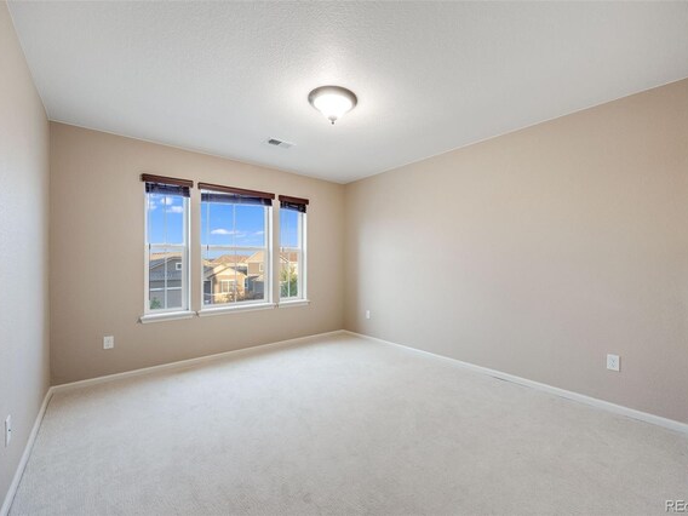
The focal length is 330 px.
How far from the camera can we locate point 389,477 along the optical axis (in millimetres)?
1891

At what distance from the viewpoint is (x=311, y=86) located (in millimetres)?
2543

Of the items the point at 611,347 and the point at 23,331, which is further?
the point at 611,347

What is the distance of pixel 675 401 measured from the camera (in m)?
2.34

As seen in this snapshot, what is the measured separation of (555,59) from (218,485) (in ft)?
10.9

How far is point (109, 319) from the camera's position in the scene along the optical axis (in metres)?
3.48

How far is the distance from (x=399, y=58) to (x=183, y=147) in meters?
2.81

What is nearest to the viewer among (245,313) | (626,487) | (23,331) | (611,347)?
(626,487)

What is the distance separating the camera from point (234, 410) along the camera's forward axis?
2.74m

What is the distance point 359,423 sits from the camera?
8.21 ft

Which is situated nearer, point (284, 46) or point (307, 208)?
point (284, 46)

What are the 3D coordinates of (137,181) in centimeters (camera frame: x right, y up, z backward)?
(-221, 83, -365)

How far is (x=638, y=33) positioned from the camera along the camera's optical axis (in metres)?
1.90

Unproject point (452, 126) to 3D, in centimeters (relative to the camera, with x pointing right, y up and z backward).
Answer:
(108, 130, -324)

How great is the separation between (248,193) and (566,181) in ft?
11.9

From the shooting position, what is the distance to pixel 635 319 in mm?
2537

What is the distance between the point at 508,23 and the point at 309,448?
285 cm

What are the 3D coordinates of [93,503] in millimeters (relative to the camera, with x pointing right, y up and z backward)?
(-1279, -1258, -1750)

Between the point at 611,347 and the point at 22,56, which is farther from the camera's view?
the point at 611,347

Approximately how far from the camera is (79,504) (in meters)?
1.74

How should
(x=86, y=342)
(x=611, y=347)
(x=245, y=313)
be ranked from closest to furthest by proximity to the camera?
1. (x=611, y=347)
2. (x=86, y=342)
3. (x=245, y=313)

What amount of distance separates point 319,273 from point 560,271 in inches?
129

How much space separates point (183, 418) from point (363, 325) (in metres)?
2.99
